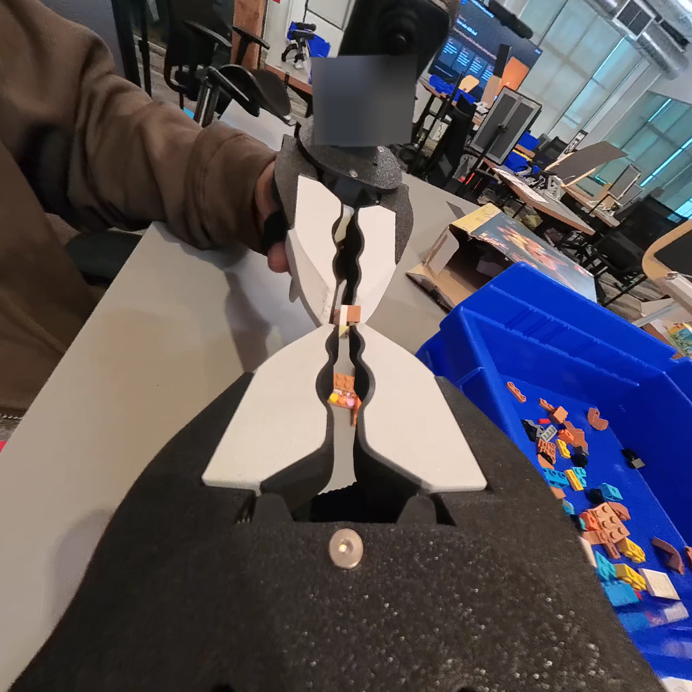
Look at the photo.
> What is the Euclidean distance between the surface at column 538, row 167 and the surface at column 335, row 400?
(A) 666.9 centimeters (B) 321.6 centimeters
B
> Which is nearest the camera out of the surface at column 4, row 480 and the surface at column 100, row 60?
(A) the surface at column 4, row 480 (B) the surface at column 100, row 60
A
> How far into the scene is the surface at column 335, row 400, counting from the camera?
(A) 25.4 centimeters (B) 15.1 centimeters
A
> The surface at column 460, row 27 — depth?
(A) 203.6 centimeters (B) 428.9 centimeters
B
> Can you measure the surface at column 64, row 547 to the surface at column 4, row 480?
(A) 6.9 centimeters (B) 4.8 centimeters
B
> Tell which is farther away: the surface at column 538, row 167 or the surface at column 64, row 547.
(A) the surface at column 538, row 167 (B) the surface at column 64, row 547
A
